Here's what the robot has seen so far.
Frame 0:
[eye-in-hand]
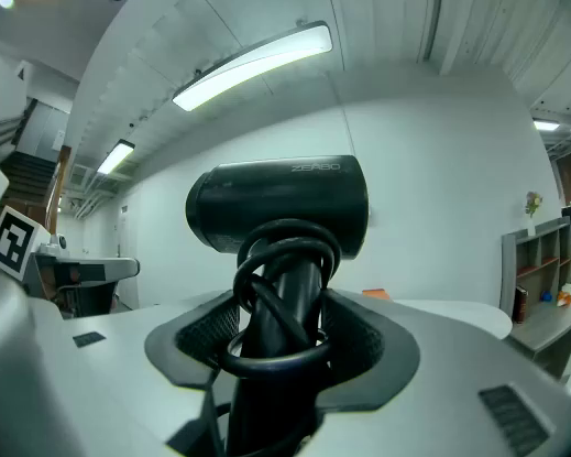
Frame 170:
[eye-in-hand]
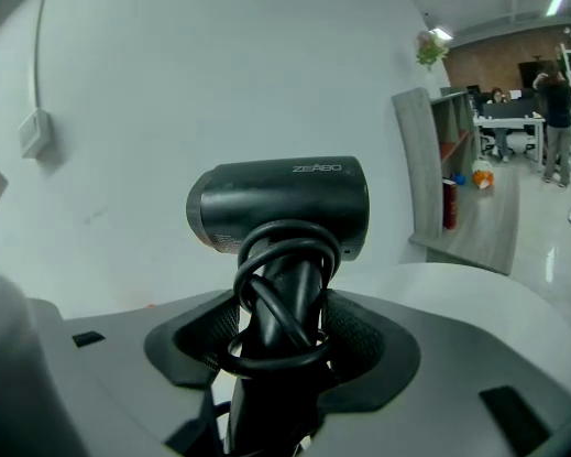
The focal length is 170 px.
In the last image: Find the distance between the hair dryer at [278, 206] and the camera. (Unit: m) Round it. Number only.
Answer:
0.1
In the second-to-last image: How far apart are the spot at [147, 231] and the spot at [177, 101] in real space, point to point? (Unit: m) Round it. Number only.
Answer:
1.8
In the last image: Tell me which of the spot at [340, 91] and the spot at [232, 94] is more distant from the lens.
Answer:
spot at [340, 91]
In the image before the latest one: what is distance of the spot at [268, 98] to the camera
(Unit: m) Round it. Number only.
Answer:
1.3
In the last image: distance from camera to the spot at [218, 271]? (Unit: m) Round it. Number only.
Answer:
0.4
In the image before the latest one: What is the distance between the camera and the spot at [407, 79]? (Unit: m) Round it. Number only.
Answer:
0.9
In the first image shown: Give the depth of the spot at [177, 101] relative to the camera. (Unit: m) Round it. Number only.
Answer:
0.9
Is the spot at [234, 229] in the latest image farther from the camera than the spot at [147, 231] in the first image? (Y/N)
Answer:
N
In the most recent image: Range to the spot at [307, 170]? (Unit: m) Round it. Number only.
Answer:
0.1
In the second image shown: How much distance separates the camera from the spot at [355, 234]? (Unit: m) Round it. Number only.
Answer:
0.1
